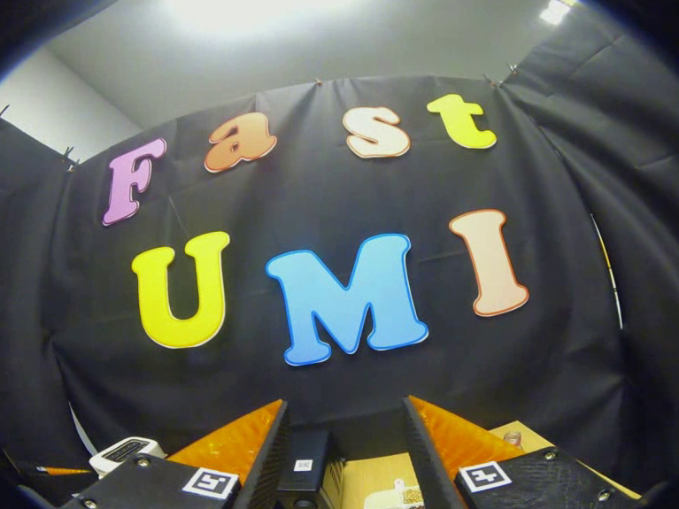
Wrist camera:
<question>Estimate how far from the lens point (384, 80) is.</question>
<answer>about 81.5 cm</answer>
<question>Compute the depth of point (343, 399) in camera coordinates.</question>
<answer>about 58.9 cm</answer>
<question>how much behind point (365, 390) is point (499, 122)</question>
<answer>about 13.9 cm</answer>
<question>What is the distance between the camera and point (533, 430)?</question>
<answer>about 50.6 cm</answer>
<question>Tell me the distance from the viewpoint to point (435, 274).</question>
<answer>about 64.4 cm</answer>
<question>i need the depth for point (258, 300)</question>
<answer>about 65.0 cm</answer>
